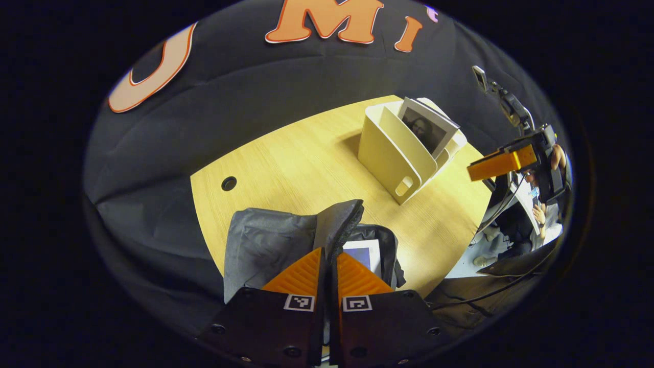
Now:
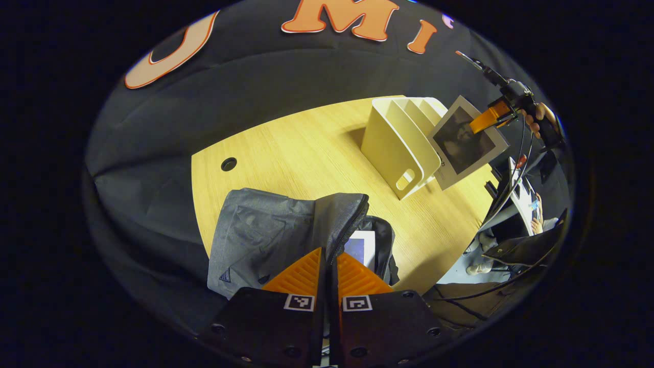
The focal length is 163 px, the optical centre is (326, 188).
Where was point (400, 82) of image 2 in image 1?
[391, 83]
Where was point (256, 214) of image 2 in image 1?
[264, 233]
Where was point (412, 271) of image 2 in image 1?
[418, 273]
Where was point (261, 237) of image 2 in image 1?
[271, 254]
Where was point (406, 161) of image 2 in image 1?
[403, 168]
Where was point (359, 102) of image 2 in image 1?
[352, 108]
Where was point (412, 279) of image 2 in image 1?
[418, 280]
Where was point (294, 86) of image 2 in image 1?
[284, 98]
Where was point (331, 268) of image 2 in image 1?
on the gripper
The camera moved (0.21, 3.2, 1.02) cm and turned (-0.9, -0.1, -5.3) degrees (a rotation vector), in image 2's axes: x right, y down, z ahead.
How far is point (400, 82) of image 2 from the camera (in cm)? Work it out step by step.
Match in image 1: (391, 83)
Lens distortion: too large to triangulate
Estimated depth: about 55.5 cm
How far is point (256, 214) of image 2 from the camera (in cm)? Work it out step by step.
Match in image 1: (264, 233)
Lens distortion: too large to triangulate
Estimated depth: about 35.1 cm
